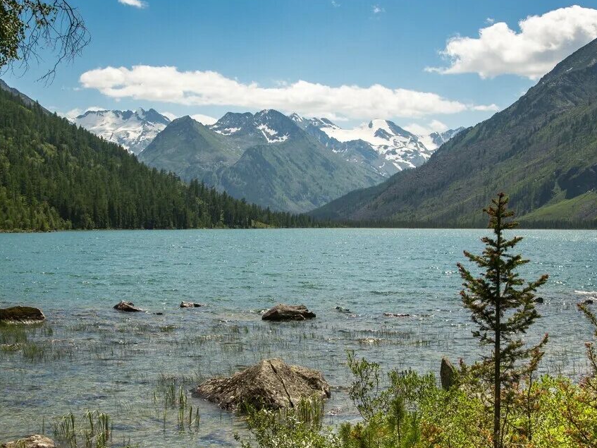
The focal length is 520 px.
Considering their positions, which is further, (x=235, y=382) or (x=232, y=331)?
(x=232, y=331)

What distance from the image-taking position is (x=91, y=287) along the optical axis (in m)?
59.2

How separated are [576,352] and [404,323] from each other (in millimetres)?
12628

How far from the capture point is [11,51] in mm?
11235

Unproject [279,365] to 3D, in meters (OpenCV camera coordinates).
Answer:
(-0.75, 5.47, 19.98)

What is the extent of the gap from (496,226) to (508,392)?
2697mm

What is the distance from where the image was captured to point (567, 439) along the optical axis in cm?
1052

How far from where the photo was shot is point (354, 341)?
32385 mm

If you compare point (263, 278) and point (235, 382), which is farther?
point (263, 278)

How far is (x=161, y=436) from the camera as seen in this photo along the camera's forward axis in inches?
629

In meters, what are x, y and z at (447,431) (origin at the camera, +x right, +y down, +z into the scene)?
(3.27, 4.58, 11.44)

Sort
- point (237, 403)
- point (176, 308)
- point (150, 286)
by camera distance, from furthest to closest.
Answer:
point (150, 286), point (176, 308), point (237, 403)

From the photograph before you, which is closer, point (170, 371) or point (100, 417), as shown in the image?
point (100, 417)

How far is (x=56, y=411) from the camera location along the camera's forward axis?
18081mm

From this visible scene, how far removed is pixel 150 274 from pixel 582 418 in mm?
68412

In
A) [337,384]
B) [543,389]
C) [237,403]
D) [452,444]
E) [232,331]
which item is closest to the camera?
[452,444]

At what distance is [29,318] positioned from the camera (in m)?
36.1

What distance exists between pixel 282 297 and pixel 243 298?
13.5 feet

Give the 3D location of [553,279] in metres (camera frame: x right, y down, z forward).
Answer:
(35.80, 7.88, 73.91)

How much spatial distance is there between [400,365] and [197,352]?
11.0 metres

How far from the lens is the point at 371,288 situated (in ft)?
204

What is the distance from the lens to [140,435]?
52.6 feet

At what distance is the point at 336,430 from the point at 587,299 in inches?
1756
